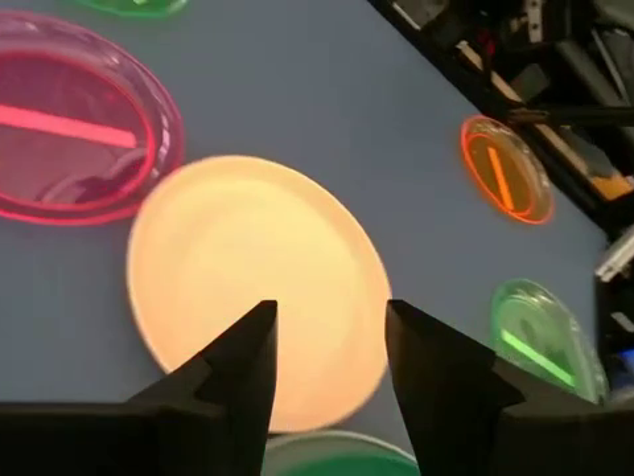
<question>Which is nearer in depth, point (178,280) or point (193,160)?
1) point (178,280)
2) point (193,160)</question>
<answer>1)</answer>
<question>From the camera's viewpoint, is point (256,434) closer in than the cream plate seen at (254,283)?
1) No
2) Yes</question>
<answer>2)</answer>
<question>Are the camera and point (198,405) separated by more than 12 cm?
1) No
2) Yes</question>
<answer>1)</answer>
